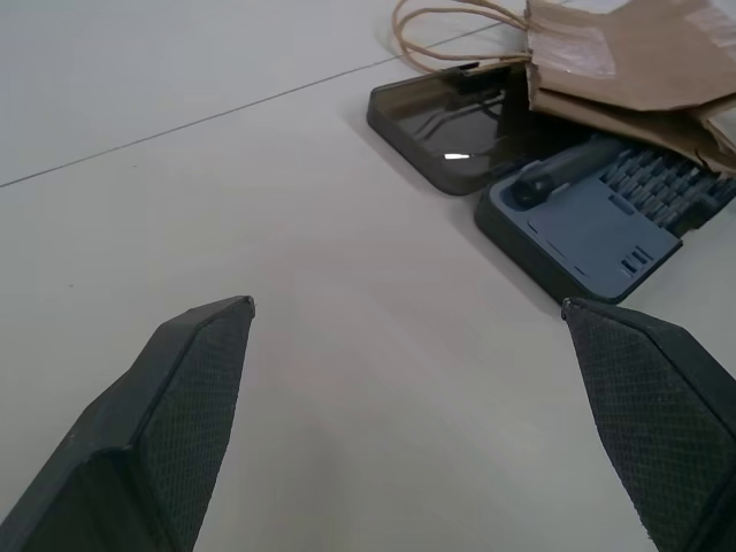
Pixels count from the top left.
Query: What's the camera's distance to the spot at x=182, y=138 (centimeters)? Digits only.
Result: 22.5
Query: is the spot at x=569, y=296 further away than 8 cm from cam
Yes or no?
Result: Yes
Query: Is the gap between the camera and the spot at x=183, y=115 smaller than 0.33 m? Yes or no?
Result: Yes
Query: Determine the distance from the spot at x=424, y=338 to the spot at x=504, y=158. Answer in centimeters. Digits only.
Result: 12.4
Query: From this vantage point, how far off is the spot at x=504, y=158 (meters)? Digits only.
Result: 0.248
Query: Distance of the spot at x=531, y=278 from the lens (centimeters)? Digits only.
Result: 21.1
